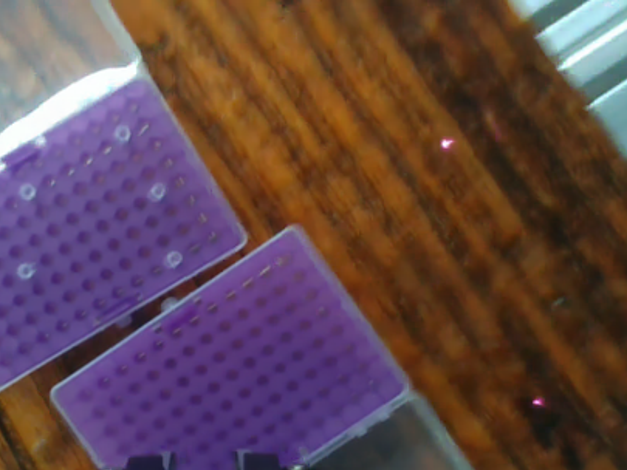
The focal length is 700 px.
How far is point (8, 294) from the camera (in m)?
0.284
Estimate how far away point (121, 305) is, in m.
0.283
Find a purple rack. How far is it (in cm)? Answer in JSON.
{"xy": [58, 240], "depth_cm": 28.3}
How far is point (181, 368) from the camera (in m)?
0.283
